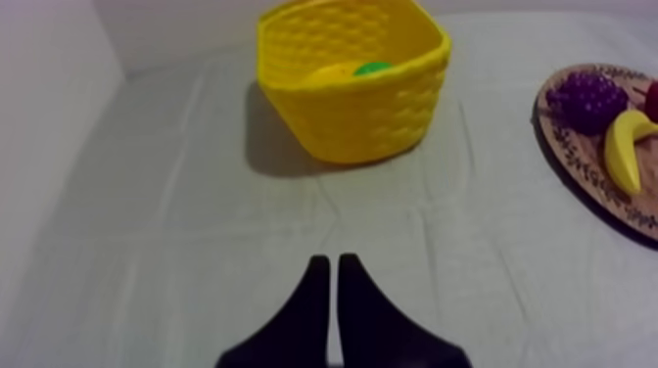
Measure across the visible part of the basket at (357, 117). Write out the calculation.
Physical size ≈ 17.0 cm
Edge pixels: (258, 81), (442, 81)
Size in pixels = 442 − 258 = 184 px
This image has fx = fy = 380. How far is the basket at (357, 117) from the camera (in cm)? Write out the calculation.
Distance = focal length × physical size / size in pixels = 380 × 17.0 / 184 = 35.1 cm
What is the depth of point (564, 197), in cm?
32.4
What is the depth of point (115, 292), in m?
0.335
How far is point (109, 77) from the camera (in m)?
0.619
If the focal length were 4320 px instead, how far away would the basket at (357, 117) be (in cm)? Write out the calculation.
Distance = focal length × physical size / size in pixels = 4320 × 17.0 / 184 = 399.1 cm
